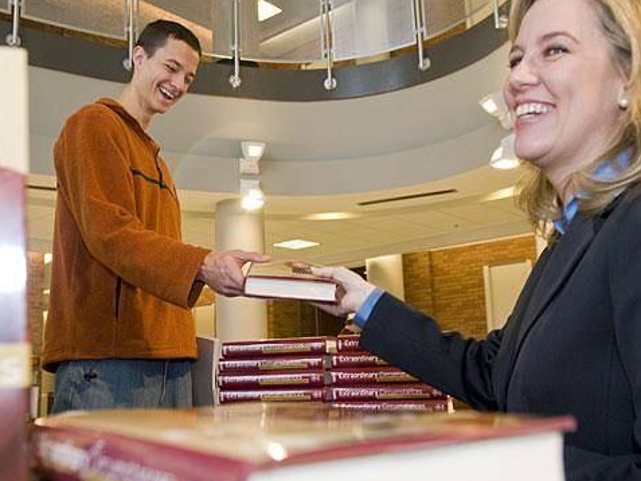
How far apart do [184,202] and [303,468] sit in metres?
6.82

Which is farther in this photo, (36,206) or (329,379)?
(36,206)

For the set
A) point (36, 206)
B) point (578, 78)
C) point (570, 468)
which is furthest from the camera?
point (36, 206)

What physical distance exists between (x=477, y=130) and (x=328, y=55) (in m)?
1.60

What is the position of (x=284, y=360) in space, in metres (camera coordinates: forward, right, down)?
(3.35, -0.19, 0.61)

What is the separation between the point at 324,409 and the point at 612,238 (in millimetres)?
405

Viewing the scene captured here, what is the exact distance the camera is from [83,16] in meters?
4.98

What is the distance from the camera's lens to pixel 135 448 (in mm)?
320

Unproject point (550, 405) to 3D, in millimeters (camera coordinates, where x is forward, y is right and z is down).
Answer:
(782, 268, 192)

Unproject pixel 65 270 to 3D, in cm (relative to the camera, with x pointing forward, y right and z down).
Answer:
(128, -51, 6)

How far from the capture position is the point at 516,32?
124 cm

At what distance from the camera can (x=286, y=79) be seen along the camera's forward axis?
18.9 feet

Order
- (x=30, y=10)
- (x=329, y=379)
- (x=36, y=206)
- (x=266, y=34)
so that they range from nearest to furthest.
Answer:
(x=329, y=379), (x=30, y=10), (x=266, y=34), (x=36, y=206)

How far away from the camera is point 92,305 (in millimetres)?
1255

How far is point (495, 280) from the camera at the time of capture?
12180mm

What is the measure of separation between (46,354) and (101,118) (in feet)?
1.61

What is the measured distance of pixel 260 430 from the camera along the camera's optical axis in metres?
0.35

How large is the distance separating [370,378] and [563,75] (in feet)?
8.03

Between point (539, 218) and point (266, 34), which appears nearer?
point (539, 218)

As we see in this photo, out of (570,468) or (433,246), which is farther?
(433,246)

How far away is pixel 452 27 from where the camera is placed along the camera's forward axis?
17.6 ft

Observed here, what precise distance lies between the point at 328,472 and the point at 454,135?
253 inches

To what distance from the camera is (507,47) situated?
4.73 m
